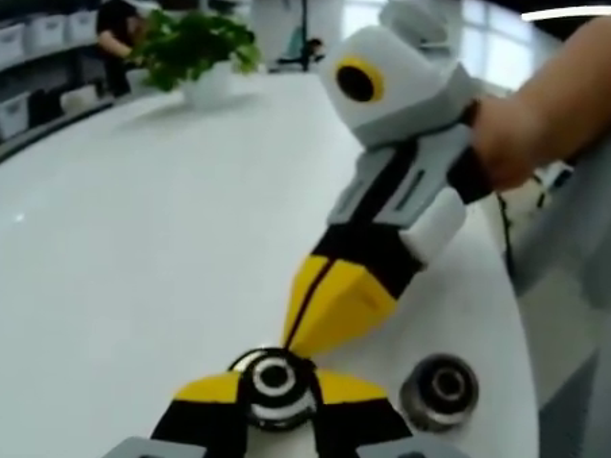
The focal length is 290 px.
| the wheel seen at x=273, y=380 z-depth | 11.8 cm |
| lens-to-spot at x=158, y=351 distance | 14.0 cm |
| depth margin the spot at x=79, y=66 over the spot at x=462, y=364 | 151.0 cm |
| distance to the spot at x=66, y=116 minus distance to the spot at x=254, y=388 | 126.2 cm |
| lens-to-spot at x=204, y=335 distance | 15.4 cm |
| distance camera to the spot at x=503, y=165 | 14.3 cm |
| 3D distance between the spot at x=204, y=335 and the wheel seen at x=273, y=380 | 5.9 cm |
